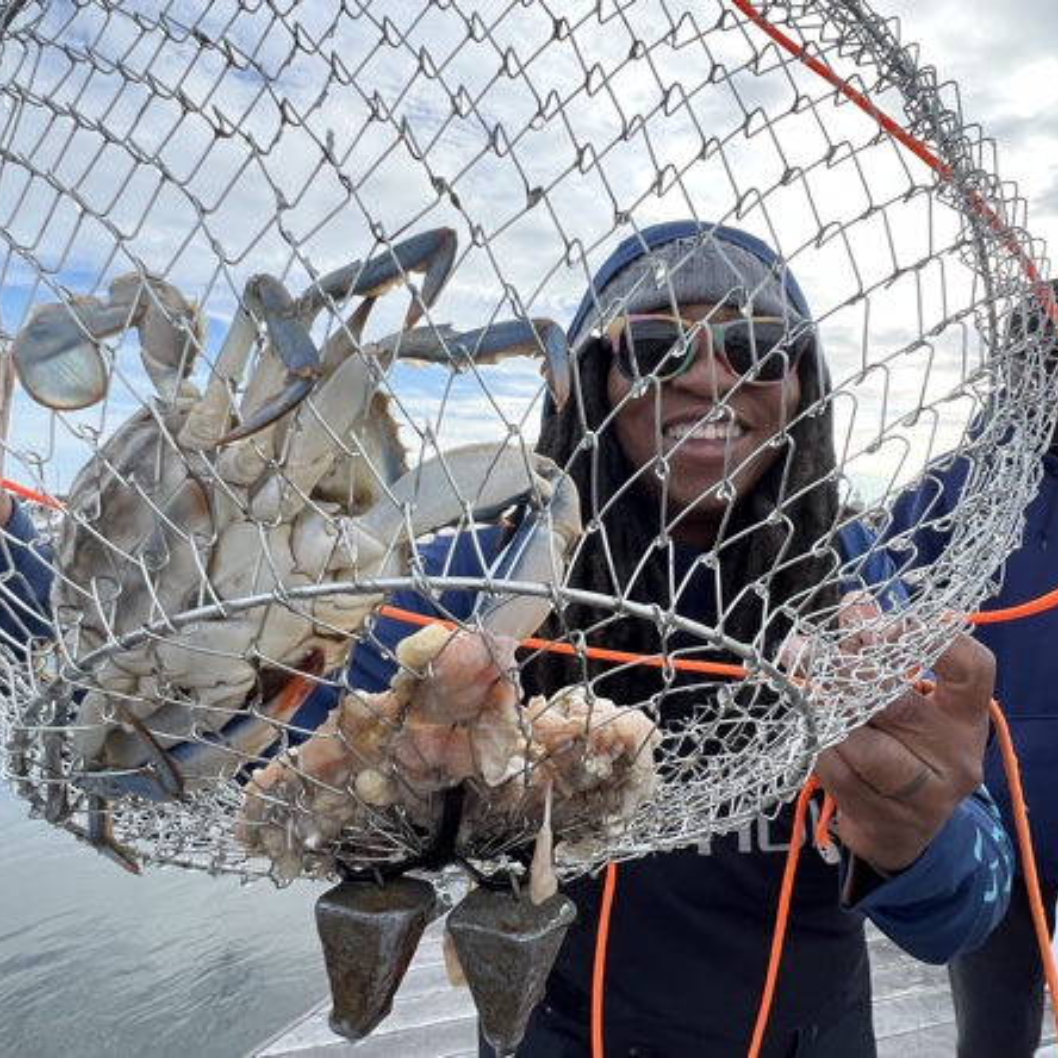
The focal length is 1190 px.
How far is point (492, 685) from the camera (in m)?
0.628
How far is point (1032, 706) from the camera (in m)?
1.596
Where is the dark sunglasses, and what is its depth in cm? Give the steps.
Location: (725, 339)
Endpoints: (606, 344), (811, 349)
Span in the image = √((811 - 606)² + (349 - 344)²) = 205 px
True span ≈ 14.0 cm
Distance = focal length × true span / span in the image = 1190 × 14.0 / 205 = 81.3 cm
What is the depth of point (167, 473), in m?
0.710
